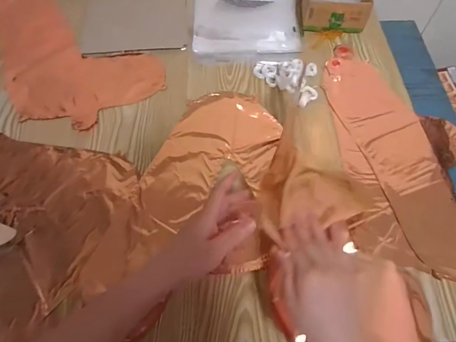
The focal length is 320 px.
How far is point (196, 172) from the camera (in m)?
0.492
